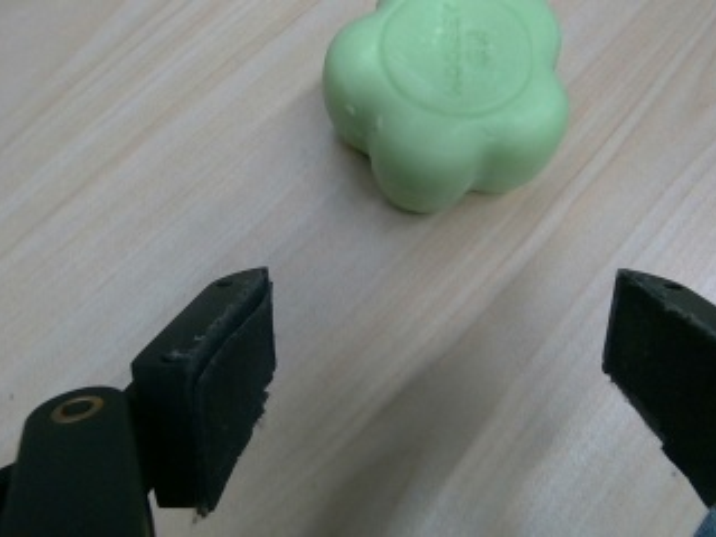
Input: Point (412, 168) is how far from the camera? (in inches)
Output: Point (412, 168) lies at roughly 4.6 in from the camera.
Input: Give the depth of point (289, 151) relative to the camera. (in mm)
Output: Relative to the camera, point (289, 151) sits at a depth of 153 mm.
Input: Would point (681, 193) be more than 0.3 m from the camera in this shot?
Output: No
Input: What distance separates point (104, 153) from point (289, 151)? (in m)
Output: The 3D distance between point (104, 153) and point (289, 151) comes to 0.056 m.
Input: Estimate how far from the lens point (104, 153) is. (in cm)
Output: Relative to the camera, point (104, 153) sits at a depth of 15.4 cm.
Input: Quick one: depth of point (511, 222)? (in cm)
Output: In camera coordinates, point (511, 222) has a depth of 14.4 cm.
